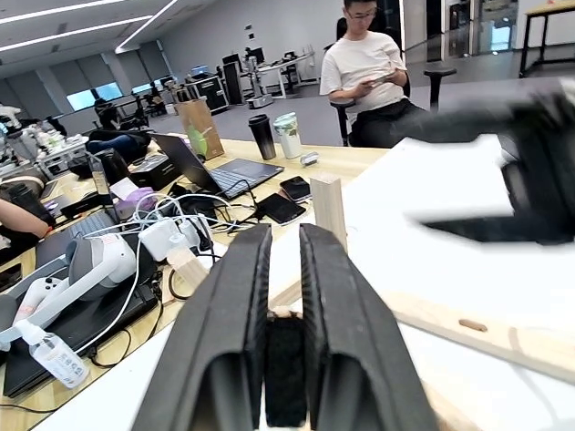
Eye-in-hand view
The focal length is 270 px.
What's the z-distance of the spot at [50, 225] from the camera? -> 42.6 inches.
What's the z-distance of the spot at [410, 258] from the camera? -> 19.3 inches.
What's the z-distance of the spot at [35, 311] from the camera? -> 19.0 inches.
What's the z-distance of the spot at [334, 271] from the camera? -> 2.7 inches.
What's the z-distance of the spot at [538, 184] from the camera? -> 6.4 inches.
